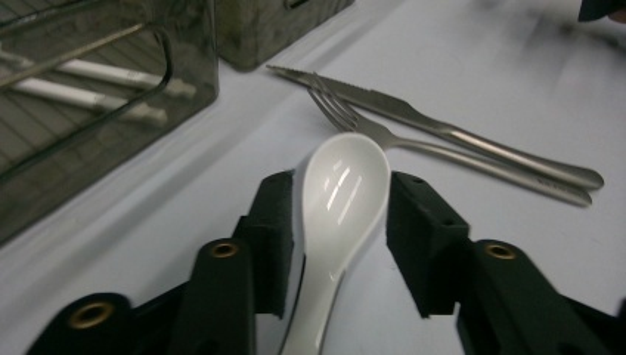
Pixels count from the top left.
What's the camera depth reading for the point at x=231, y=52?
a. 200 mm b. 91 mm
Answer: a.
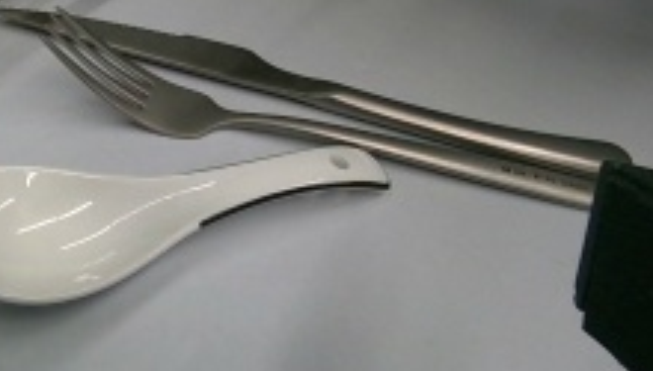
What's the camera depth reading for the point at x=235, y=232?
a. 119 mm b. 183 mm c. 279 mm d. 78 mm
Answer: b.
